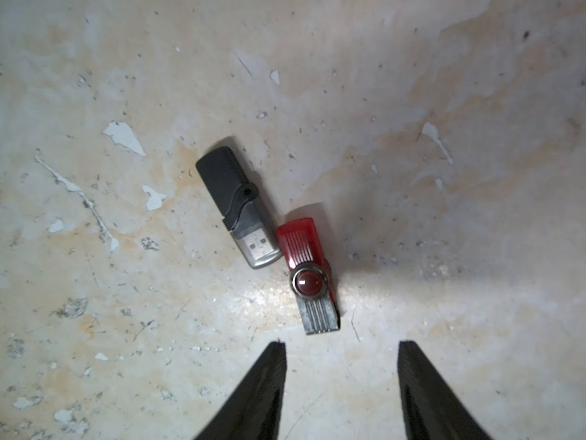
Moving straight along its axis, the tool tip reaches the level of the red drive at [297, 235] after 3.7 cm.
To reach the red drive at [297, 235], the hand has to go left.
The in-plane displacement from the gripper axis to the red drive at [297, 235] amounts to 2.0 cm left and 2.9 cm up.
